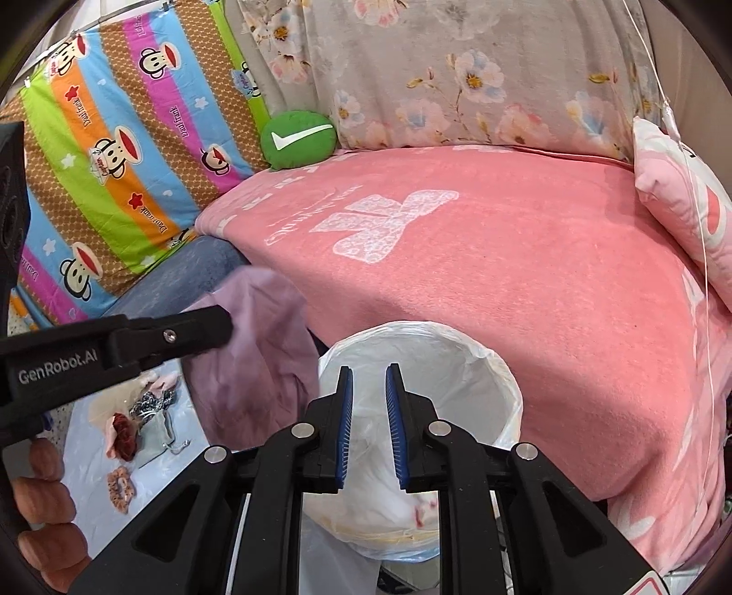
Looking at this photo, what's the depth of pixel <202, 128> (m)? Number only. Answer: 0.849
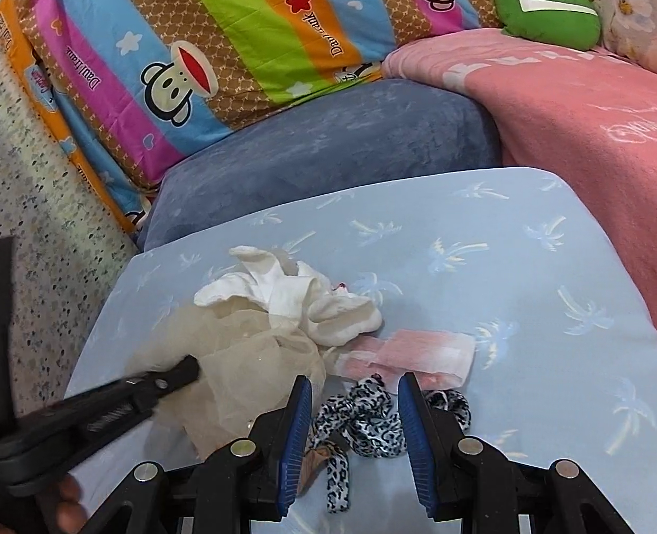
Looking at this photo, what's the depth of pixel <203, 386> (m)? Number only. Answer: 0.180
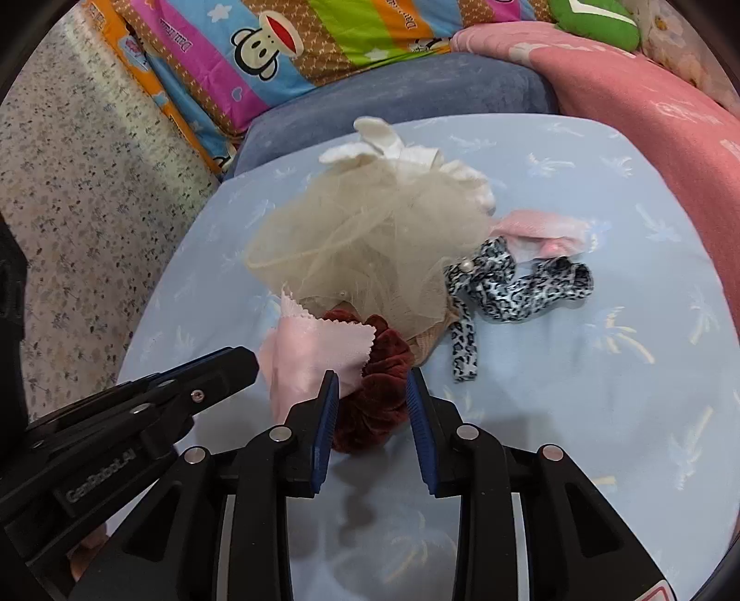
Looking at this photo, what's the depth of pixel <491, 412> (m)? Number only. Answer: 0.130
